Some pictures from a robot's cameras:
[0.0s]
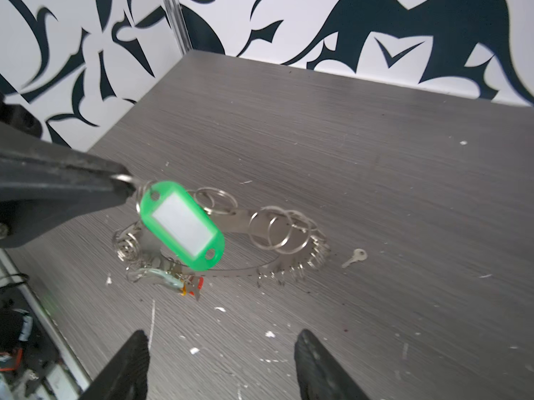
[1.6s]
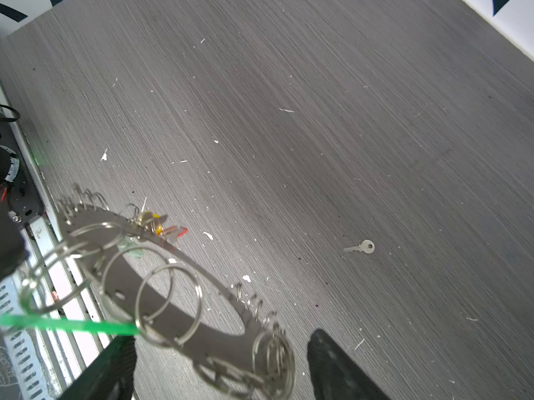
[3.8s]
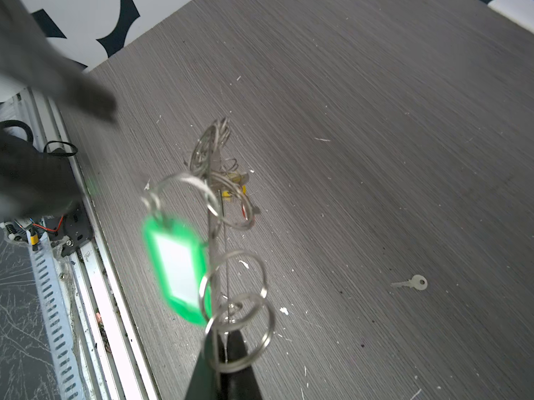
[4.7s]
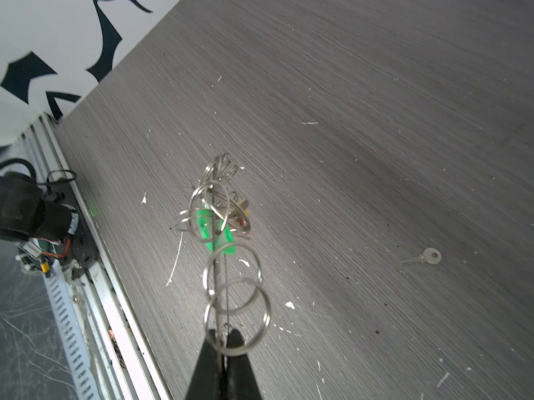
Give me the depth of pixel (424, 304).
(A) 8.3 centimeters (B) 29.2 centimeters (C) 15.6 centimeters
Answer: B
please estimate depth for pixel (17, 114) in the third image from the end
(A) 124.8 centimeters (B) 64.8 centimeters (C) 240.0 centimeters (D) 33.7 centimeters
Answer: D
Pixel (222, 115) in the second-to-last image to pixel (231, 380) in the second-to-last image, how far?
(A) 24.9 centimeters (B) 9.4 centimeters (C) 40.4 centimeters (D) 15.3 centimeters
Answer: C
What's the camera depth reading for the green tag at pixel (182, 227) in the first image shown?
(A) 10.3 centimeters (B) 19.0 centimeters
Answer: A
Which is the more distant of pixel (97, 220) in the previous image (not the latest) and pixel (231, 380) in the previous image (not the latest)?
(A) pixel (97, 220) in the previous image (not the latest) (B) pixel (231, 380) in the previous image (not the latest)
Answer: A
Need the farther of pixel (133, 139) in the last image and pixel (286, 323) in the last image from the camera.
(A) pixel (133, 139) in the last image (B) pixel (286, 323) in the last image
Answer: A
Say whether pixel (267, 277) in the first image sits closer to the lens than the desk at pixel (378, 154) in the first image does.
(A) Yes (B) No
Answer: A
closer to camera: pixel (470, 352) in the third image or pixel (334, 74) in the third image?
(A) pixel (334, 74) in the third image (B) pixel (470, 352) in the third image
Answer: B
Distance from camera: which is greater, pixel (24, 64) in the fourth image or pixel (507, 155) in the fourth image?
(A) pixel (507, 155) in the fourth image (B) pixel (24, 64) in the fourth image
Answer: B
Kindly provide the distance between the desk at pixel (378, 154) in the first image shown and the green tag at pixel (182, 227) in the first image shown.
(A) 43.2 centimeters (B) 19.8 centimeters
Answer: A
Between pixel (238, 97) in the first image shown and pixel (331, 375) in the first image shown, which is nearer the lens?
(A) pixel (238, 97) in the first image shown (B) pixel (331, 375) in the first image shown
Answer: B
